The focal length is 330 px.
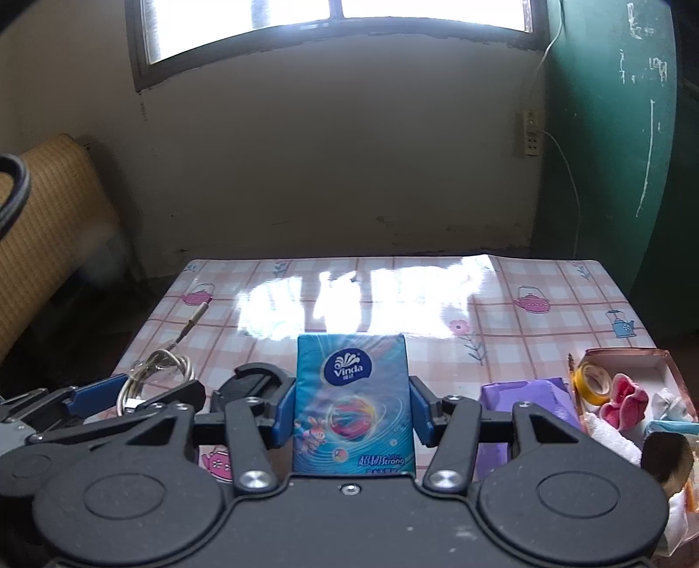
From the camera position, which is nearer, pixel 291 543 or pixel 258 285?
pixel 291 543

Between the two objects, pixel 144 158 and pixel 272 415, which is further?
pixel 144 158

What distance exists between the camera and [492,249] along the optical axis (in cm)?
118.8

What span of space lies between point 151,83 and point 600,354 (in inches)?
53.13

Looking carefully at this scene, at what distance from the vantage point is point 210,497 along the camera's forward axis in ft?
0.16

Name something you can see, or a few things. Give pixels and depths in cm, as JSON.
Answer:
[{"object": "glossy checked tablecloth", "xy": [545, 323], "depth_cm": 42.6}]

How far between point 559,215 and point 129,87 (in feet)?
5.07

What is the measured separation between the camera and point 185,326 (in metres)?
0.49

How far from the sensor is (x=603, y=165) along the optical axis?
0.61 metres

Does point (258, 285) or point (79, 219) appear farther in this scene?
point (79, 219)

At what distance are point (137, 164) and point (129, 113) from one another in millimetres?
207

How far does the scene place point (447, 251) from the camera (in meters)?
1.20

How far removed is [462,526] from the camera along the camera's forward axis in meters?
0.04

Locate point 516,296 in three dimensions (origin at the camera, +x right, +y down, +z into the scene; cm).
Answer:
(26.3, -2.1, 47.5)

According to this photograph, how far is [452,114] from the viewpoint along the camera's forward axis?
0.87 m

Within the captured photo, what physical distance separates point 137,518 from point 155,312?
1.900 ft

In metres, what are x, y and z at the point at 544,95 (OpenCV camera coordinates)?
(0.651, -0.727, 0.778)

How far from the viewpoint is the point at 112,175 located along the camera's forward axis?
92.4 centimetres
